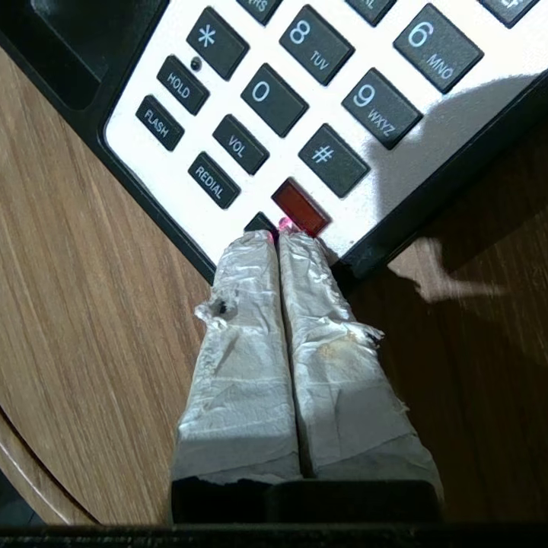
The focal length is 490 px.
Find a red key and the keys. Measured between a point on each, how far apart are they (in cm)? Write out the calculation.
Red key: pixel (302, 207), depth ≈ 11.7 cm
Keys: pixel (322, 45), depth ≈ 10.2 cm
Difference in the image plane ≈ 3.2 cm
Depth difference = 11.7 - 10.2 = 1.5 cm
Straight-line distance = √(difference in the image plane² + depth difference²) = √(3.2² + 1.5²) = 3.5 cm
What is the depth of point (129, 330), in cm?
19.0
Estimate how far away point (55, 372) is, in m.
0.22
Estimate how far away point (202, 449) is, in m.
0.07
